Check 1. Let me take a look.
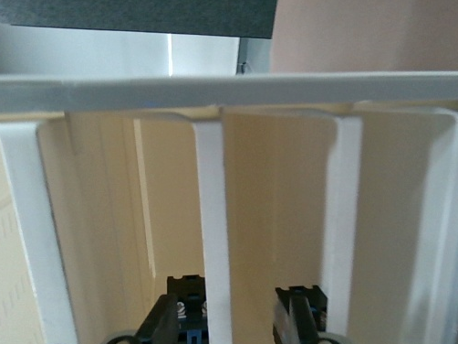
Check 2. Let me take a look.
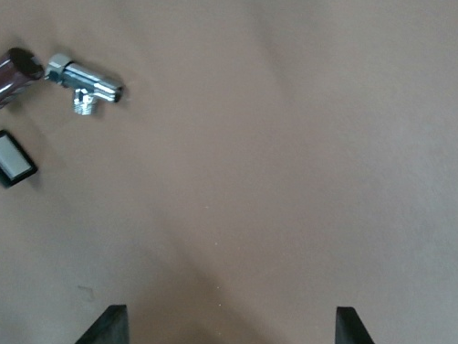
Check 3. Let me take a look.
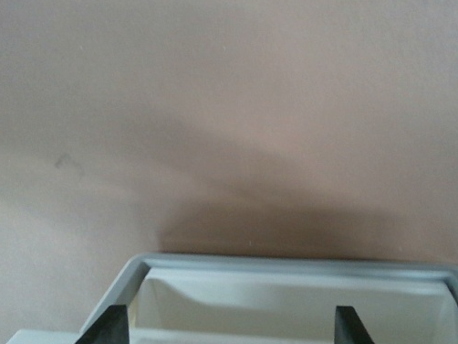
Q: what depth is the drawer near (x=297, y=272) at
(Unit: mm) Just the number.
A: 289
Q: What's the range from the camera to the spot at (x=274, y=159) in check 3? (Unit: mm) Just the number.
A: 272
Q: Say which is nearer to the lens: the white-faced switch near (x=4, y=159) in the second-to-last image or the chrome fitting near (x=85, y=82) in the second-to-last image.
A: chrome fitting
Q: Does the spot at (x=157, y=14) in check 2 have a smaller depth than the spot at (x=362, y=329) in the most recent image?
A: No
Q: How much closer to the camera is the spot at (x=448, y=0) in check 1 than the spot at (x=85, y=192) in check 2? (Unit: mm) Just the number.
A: 152
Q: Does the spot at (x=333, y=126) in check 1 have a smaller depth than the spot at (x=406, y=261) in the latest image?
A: Yes
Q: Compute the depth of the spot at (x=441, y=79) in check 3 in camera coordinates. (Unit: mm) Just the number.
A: 222
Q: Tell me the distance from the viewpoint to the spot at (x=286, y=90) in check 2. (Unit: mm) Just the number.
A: 276
